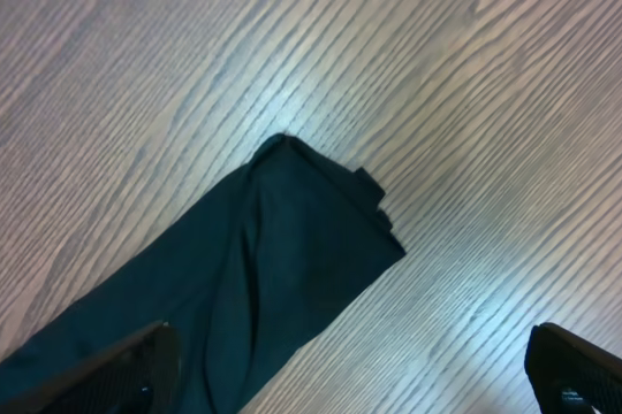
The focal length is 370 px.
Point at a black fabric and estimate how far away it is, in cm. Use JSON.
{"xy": [275, 251], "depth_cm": 29.0}
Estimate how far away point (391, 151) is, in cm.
29.1
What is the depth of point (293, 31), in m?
0.276
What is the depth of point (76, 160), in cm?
28.7
